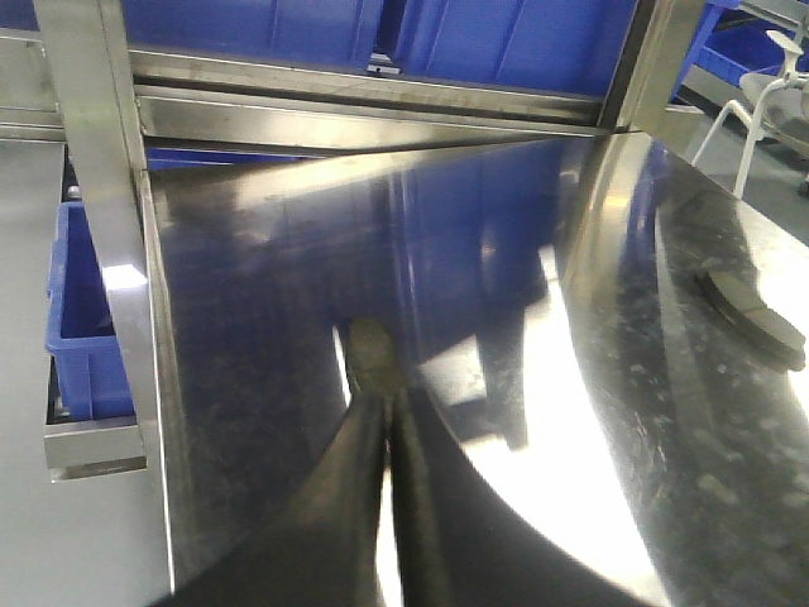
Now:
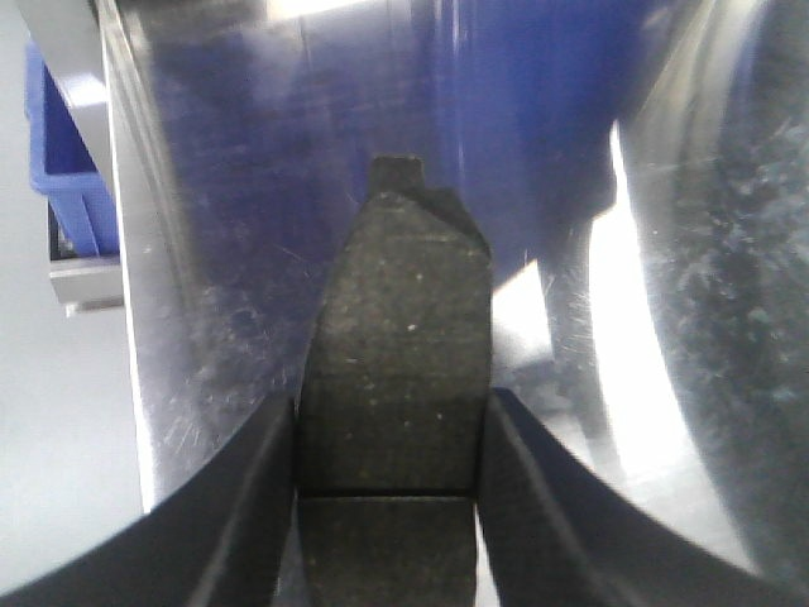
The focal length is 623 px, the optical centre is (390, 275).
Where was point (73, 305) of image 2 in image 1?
[59, 473]
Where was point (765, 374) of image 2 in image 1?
[649, 409]
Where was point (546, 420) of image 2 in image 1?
[477, 437]
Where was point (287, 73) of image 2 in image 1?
[281, 222]
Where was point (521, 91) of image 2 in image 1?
[455, 232]
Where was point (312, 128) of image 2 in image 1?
[300, 254]
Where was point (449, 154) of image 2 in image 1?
[402, 270]
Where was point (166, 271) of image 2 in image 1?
[187, 343]
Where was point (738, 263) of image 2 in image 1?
[623, 338]
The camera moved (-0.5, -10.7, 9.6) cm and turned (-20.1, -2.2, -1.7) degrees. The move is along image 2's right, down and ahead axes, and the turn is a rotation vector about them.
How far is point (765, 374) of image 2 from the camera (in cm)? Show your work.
Same point in image 1: (649, 409)
Lens distortion: small
With the camera's turn undone = (649, 409) rotated by (20.1, 2.2, 1.7) degrees = (673, 196)
Parallax in y = 196 - 374 = -178 px
Pixels from centre = 196 - 275 = -79 px
Depth = (focal length × move down - pixels from centre × move ahead) / parallax = (623 × (-10.7) - (-79) × 9.6) / (-178) = (-6666.1 - (-758.4)) / (-178) = -5907.7 / (-178) = 33.2 cm
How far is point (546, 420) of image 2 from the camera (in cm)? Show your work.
Same point in image 1: (477, 437)
Lens distortion: small
With the camera's turn undone = (477, 437) rotated by (20.1, 2.2, 1.7) degrees = (497, 218)
Parallax in y = 218 - 420 = -202 px
Pixels from centre = 218 - 275 = -57 px
Depth = (focal length × move down - pixels from centre × move ahead) / parallax = (623 × (-10.7) - (-57) × 9.6) / (-202) = (-6666.1 - (-547.2)) / (-202) = -6118.9 / (-202) = 30.3 cm
